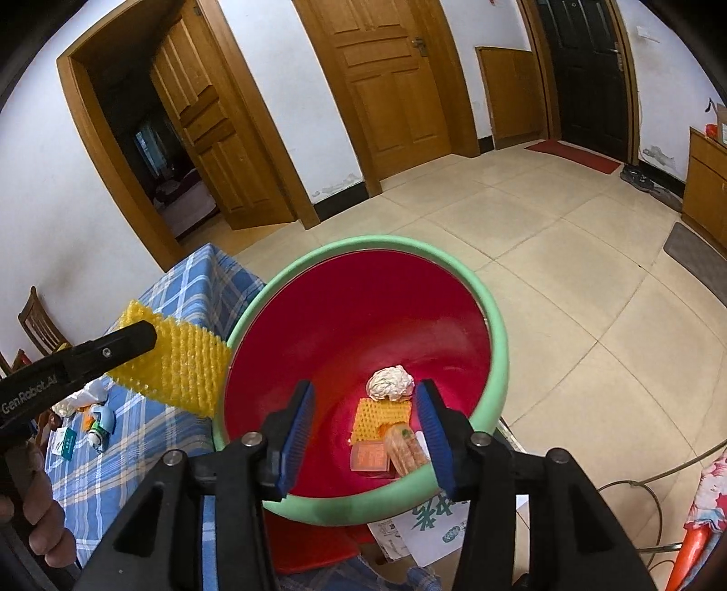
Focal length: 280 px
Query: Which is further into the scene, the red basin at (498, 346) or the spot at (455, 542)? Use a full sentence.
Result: For the red basin at (498, 346) versus the spot at (455, 542), the deeper object is the spot at (455, 542).
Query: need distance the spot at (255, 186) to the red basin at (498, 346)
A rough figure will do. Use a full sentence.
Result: In the real scene, the spot at (255, 186) and the red basin at (498, 346) are separated by 194cm, point to point.
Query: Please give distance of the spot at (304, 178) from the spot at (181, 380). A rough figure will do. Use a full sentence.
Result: The vector from the spot at (304, 178) to the spot at (181, 380) has a length of 153cm.
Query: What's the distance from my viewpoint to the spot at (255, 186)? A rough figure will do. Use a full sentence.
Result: Seen from the camera, the spot at (255, 186) lies at a depth of 166cm.
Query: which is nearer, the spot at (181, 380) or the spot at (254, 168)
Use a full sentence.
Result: Of the two, the spot at (181, 380) and the spot at (254, 168), the one nearest the camera is the spot at (181, 380).
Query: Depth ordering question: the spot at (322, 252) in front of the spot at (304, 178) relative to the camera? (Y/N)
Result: Y.
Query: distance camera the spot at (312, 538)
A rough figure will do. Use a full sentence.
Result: From the viewpoint of this photo, the spot at (312, 538) is 21cm away.
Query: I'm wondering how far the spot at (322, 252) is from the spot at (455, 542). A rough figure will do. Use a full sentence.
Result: The straight-line distance between the spot at (455, 542) and the spot at (322, 252) is 38cm.
